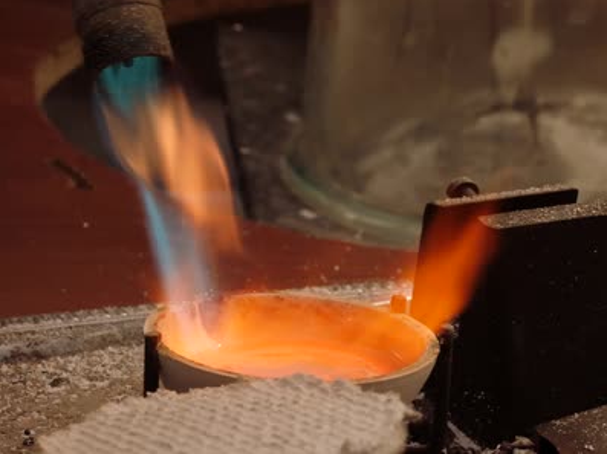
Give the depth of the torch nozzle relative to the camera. About 55.8 cm.
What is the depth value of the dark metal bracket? Roughly 63.8 cm from the viewpoint.
